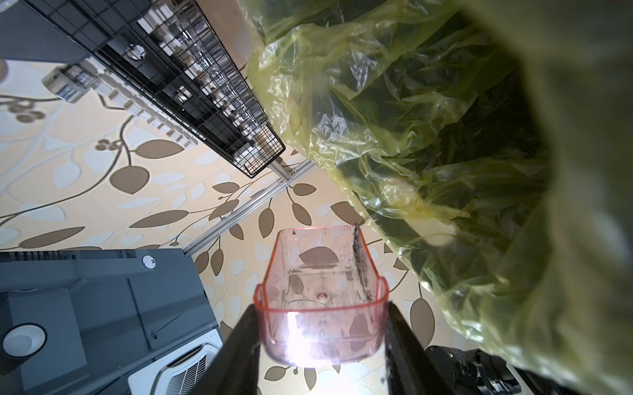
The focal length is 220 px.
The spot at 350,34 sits 127 millimeters from the camera.
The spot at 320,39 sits 138 millimeters from the camera.
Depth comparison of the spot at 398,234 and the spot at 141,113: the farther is the spot at 141,113.
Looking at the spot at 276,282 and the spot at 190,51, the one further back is the spot at 190,51.
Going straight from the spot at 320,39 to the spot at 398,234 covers 151 millimeters.
